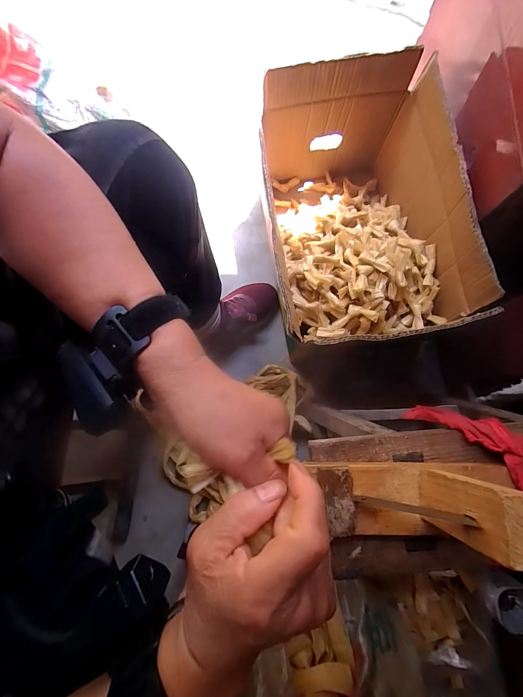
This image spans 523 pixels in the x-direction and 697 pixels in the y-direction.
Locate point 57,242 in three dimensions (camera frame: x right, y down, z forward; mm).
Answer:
(-129, -67, 199)

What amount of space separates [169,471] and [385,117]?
831mm

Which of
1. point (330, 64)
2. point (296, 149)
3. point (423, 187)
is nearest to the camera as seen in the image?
point (330, 64)

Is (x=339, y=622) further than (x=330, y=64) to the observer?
No

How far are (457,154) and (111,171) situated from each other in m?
0.495

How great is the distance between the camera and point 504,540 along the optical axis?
0.188 metres

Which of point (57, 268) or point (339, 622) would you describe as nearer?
point (57, 268)

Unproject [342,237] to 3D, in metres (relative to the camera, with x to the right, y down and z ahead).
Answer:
(0.141, -0.193, 0.547)

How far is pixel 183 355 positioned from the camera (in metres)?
0.203

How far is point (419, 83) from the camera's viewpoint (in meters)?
0.540

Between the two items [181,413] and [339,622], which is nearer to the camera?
[181,413]

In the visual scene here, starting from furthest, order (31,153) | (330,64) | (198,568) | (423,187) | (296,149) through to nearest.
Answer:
1. (296,149)
2. (423,187)
3. (330,64)
4. (31,153)
5. (198,568)

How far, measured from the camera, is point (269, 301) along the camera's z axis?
0.697 metres

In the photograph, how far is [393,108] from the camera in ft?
1.984

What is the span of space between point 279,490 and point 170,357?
0.348ft

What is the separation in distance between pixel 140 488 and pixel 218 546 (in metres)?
0.538

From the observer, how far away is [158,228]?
1.055ft

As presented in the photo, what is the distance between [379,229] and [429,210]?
9.1 centimetres

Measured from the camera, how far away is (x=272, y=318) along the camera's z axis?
70.8 cm

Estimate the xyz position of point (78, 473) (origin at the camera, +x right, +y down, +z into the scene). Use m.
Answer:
(-0.347, 0.237, 0.596)

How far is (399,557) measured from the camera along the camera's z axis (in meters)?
0.295

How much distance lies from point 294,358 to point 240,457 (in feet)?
1.621

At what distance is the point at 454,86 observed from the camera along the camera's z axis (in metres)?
0.808
